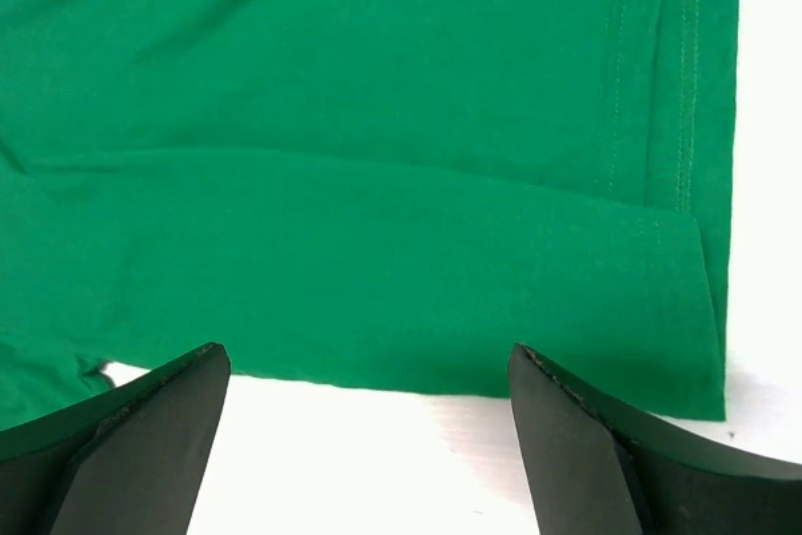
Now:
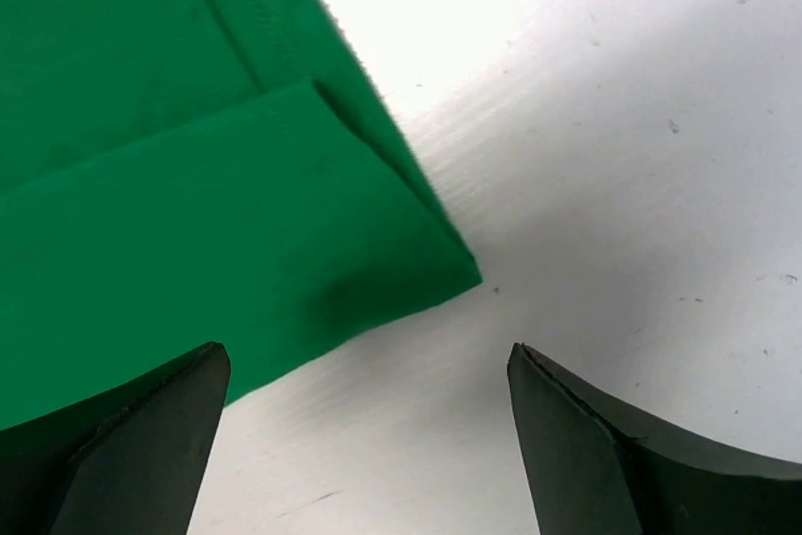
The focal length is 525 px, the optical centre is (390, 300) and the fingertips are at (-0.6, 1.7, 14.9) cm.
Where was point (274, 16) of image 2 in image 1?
[689, 160]
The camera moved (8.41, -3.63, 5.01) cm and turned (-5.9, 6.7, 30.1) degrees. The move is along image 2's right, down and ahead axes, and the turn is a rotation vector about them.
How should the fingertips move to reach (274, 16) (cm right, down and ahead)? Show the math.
In image 1: (689, 160)
Lens distortion: small
Corrected for the turn = (689, 160) rotated by (5.9, -6.7, -30.1) degrees = (505, -6)
Disparity in x = 505 − 274 = 231 px
Pixels from centre = 505 − 390 = 115 px
Depth = (focal length × move right − pixels from centre × move ahead) / disparity = (525 × 8.41 − 115 × 5.01) / 231 = (4415.25 − 576.15) / 231 = 3839.1 / 231 = 16.6 cm
Right of the camera = (x − centre x) × depth / focal length = (274 − 390) × 16.6 / 525 = -3.7 cm
Down from the camera = (y − centre y) × depth / focal length = (16 − 300) × 16.6 / 525 = -9.0 cm
Offset = (right, down, depth) − fingertips = (-3.7, -9.0, 16.6) − (-0.6, 1.7, 14.9) = (-3.1, -10.7, 1.7) cm
Between the fingers? no
